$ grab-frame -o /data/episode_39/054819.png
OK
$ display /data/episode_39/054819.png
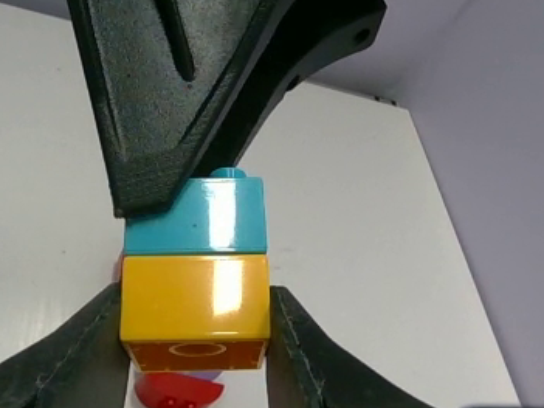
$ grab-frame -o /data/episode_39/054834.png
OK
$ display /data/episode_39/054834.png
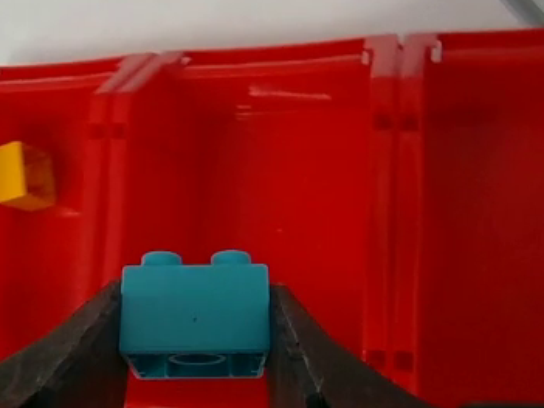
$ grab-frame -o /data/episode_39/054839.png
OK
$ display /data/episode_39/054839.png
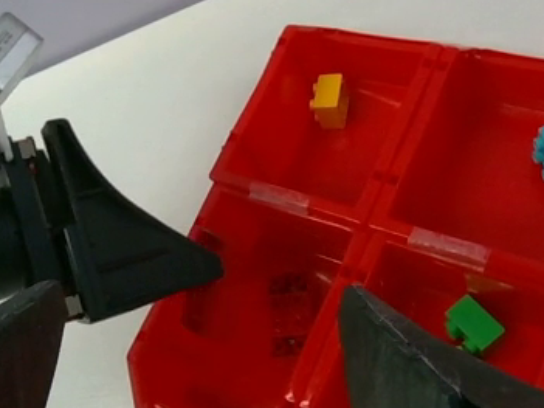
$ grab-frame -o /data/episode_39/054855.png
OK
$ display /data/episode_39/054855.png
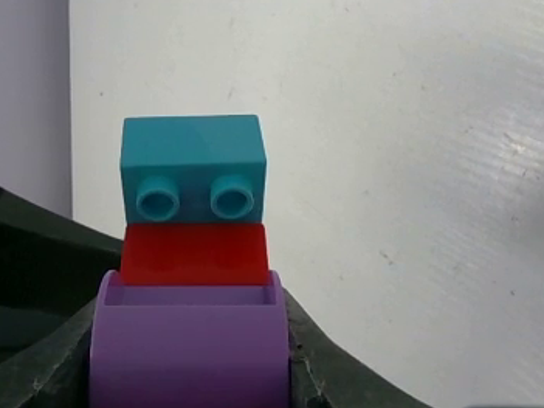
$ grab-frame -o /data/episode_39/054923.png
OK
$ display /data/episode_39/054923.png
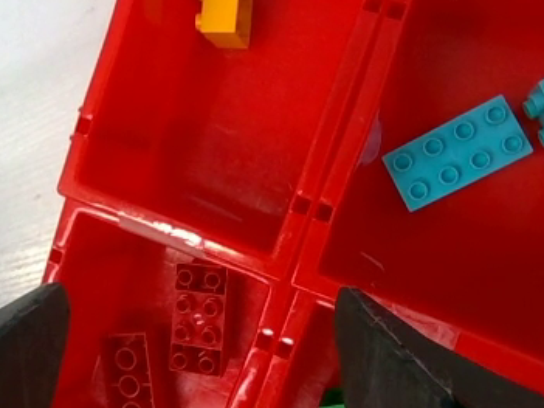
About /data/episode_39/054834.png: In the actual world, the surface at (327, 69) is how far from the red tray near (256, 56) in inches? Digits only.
1.4
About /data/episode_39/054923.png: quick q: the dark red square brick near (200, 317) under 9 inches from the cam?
Nope
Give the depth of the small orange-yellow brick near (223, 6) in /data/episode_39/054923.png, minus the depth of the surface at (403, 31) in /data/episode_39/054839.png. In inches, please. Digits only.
-8.3
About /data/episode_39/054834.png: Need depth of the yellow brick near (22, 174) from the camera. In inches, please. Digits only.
12.6
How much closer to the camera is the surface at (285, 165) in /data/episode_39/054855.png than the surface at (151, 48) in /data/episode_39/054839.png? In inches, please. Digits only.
11.6
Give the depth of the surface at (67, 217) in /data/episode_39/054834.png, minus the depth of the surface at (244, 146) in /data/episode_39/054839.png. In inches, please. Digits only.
-3.9
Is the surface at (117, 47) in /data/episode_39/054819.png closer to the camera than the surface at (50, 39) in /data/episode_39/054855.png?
Yep
